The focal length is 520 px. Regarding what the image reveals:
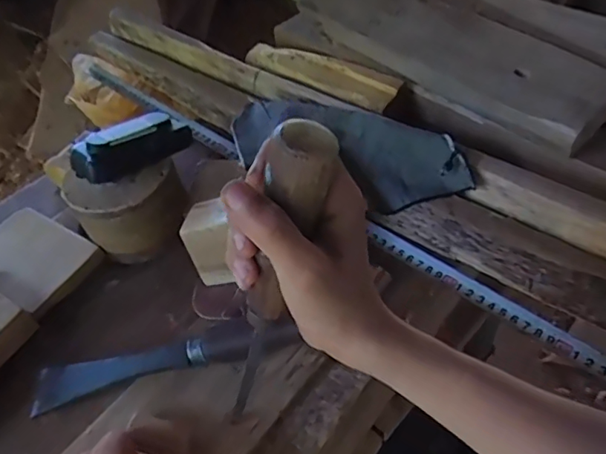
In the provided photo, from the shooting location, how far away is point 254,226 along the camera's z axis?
0.217 metres

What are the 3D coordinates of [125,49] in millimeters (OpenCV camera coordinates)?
(-247, -247, 719)

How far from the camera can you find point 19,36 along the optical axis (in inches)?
84.77

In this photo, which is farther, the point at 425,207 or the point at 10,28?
the point at 10,28

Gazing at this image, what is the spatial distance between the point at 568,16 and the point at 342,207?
532 millimetres

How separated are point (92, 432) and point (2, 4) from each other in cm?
232.0

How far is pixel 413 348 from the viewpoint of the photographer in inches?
10.16

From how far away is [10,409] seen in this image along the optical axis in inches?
16.14

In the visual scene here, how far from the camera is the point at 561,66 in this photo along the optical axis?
0.482 m

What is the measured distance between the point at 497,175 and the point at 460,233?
63 mm

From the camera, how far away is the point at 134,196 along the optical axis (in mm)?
455

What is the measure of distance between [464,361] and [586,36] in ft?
1.573

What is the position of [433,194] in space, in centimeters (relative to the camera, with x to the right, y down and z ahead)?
(12.0, -3.0, 47.7)

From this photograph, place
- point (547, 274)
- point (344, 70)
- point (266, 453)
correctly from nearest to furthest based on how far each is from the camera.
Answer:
point (266, 453) → point (547, 274) → point (344, 70)

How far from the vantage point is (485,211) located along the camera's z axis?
1.511 ft

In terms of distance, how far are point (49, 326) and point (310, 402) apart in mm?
243

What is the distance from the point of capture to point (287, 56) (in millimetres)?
633

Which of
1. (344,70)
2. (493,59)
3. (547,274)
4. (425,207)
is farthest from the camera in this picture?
(344,70)

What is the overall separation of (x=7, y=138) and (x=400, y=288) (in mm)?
2001

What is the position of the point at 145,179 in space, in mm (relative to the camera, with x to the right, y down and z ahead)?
(-141, -42, 465)

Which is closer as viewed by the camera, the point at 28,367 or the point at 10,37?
the point at 28,367

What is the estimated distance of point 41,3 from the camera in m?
2.155

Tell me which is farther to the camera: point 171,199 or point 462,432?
point 171,199
